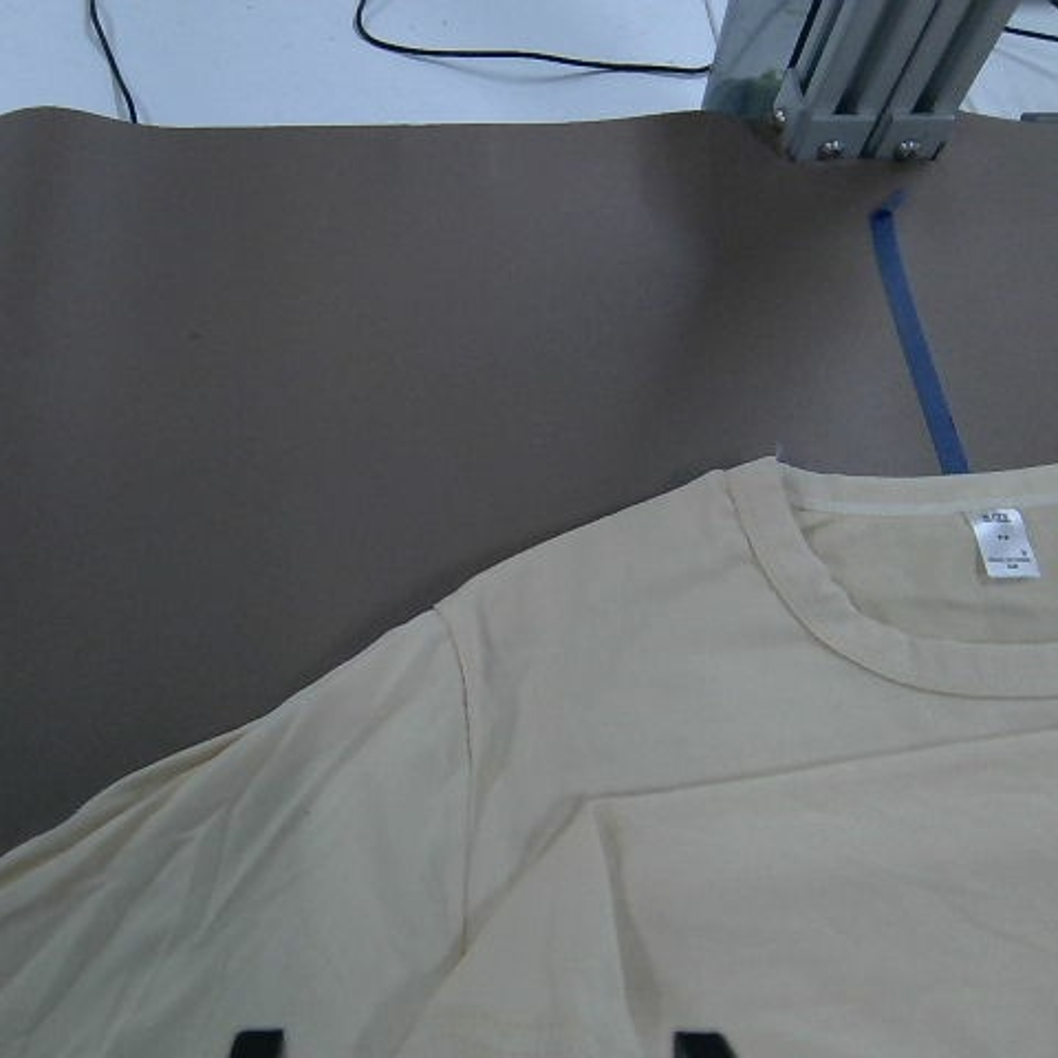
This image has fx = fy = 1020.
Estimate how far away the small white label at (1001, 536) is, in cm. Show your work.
Real span ≈ 2.5 cm
Edges: (993, 510), (1015, 577)
Span in pixels = √((1015 - 993)² + (577 - 510)²) = 71 px
Depth = focal length × real span / span in pixels = 1020 × 2.5 / 71 = 35.9 cm
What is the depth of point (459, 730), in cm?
31.7
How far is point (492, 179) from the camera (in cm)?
43.5
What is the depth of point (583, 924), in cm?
28.9
